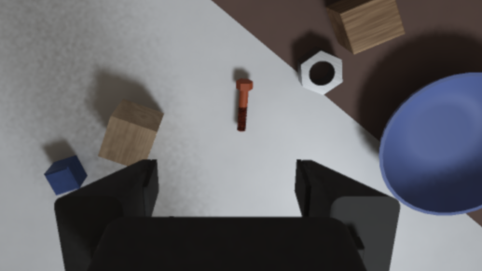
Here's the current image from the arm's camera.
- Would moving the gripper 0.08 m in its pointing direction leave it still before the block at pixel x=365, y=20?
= yes
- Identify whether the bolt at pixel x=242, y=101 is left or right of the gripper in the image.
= right
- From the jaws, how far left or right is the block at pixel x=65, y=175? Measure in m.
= 0.137 to the left
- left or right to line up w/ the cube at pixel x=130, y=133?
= left
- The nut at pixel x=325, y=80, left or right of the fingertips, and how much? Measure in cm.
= 8.2 to the right
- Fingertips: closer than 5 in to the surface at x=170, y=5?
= no
